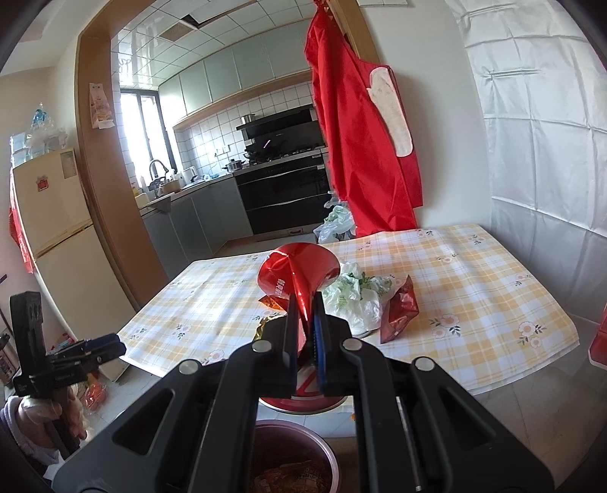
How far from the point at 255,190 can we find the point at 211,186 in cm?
49.3

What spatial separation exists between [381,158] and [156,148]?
2.810 m

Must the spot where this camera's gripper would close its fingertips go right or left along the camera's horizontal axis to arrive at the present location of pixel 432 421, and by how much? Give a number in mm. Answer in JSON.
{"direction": "right", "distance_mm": 31}

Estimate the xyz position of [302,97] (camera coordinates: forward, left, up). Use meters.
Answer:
(2.269, 0.012, 1.636)

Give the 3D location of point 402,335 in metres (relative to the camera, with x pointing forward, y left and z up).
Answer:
(0.375, -0.179, -0.168)

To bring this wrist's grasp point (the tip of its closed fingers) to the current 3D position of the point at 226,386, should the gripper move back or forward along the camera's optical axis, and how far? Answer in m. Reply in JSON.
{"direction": "back", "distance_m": 0.074}

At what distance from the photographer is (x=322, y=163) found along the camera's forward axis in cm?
203.4

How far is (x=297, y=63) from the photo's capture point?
1830mm

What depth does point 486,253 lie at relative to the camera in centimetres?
49.7

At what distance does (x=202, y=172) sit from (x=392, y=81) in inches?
112.55

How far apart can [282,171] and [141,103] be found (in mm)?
2067

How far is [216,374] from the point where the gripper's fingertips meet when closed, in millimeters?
70

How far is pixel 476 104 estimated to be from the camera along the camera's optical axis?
0.509 metres

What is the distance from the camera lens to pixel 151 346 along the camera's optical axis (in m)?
0.482

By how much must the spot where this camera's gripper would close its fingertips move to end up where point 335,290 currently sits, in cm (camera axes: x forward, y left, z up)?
(27.3, -5.4, -4.7)

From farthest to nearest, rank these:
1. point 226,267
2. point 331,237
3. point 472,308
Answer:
1. point 331,237
2. point 226,267
3. point 472,308

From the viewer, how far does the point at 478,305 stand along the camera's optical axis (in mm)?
365

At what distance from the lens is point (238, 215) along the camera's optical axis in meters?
2.377

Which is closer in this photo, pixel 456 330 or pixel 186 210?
pixel 456 330

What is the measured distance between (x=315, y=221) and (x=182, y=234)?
49.31 inches

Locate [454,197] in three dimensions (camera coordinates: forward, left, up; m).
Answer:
(0.666, -0.512, 0.157)

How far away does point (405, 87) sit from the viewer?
55.2cm

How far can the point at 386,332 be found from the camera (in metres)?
0.359

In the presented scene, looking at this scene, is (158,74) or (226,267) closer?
(226,267)

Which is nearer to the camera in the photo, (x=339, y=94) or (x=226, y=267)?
(x=339, y=94)

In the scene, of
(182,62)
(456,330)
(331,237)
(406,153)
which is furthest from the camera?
(182,62)

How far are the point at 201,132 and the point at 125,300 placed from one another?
235.6 centimetres
